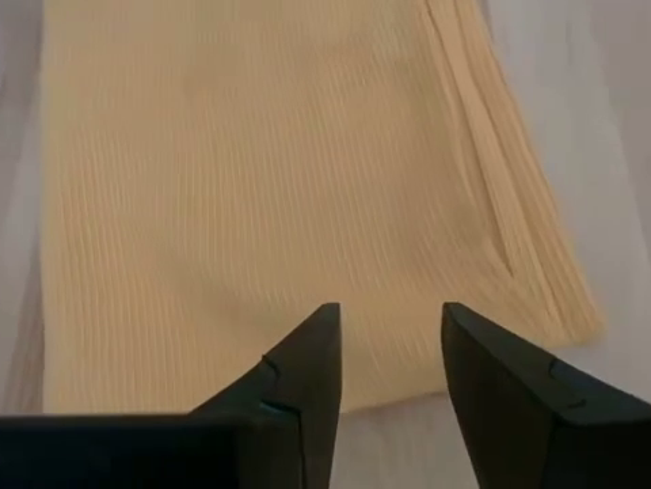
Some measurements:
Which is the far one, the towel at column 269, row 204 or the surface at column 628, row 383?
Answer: the towel at column 269, row 204
